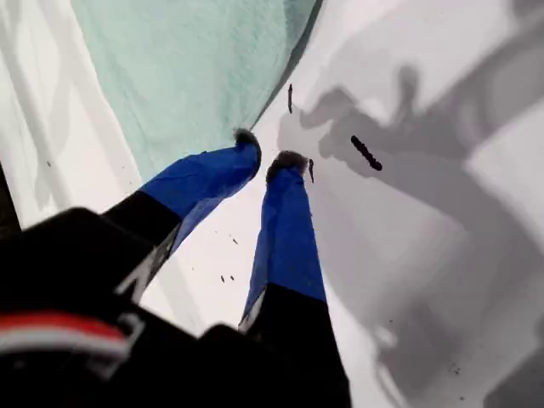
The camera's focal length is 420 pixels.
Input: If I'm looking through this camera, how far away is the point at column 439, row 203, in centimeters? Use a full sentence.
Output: From where the picture was taken, the point at column 439, row 203 is about 13.4 cm away.
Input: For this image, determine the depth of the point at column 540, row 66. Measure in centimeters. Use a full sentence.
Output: The range from the camera to the point at column 540, row 66 is 10.8 cm.
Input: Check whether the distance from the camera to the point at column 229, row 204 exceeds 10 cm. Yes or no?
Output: Yes.
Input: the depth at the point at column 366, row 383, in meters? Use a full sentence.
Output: In camera coordinates, the point at column 366, row 383 has a depth of 0.173 m.
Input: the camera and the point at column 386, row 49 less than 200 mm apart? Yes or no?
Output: Yes.
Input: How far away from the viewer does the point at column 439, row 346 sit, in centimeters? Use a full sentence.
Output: The range from the camera to the point at column 439, row 346 is 14.5 cm.
